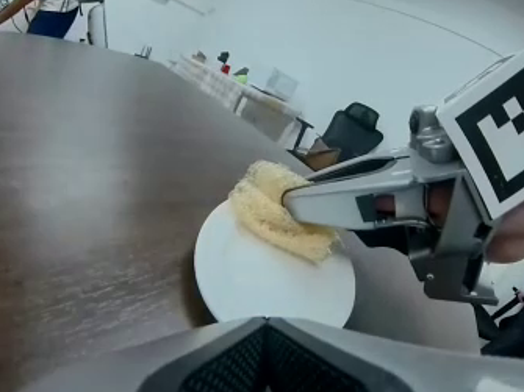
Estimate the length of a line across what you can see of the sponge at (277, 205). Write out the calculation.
Physical size ≈ 9.5 cm
Edge pixels: (239, 181), (336, 243)
Size in the image = sqrt((336 - 239)^2 + (243 - 181)^2) = 115 px
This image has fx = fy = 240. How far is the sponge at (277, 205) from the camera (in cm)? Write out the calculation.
Distance from the camera = focal length * physical size / size in the image = 240 * 9.5 / 115 = 19.8 cm
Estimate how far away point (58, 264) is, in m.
0.100
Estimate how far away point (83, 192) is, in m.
0.147
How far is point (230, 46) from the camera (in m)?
2.998
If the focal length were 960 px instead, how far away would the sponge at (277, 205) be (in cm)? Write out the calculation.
Distance from the camera = focal length * physical size / size in the image = 960 * 9.5 / 115 = 79.3 cm
